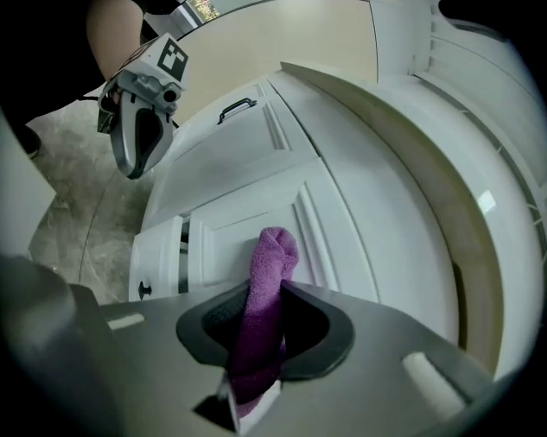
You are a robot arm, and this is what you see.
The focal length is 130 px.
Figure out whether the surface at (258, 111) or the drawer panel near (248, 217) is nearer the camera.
the drawer panel near (248, 217)

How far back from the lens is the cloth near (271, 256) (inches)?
about 4.1 in

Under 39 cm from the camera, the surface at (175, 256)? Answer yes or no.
yes

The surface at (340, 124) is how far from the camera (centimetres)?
about 16.2 cm

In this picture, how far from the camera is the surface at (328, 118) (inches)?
about 6.9 in

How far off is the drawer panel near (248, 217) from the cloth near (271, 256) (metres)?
about 0.069 m

